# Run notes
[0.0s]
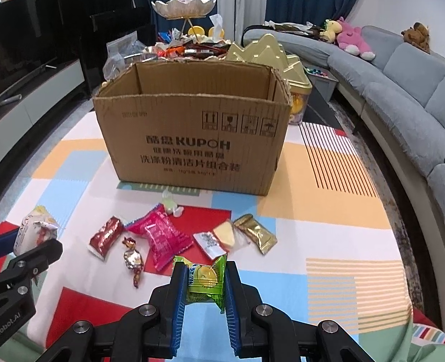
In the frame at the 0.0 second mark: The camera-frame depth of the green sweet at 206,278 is 10.1 cm.
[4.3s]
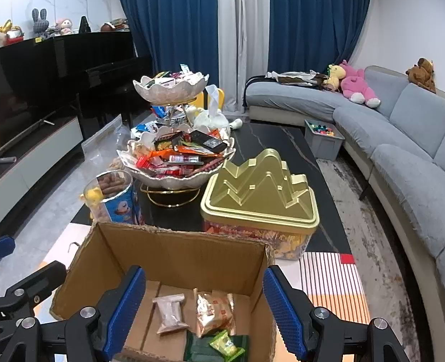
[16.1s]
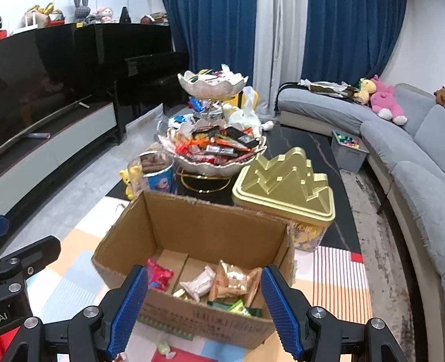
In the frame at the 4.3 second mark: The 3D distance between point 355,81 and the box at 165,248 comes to 237.7 cm.
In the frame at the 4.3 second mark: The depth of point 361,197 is 119.7 cm.
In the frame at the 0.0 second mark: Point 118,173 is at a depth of 31.4 cm.
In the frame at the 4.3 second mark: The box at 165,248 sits 27.3 cm from the camera.
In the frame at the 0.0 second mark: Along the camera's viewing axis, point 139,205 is 30.1 cm out.
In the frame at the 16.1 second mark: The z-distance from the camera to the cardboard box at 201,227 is 34.1 cm.
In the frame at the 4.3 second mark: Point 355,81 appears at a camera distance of 179.5 cm.
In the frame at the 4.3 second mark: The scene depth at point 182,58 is 222.3 cm.
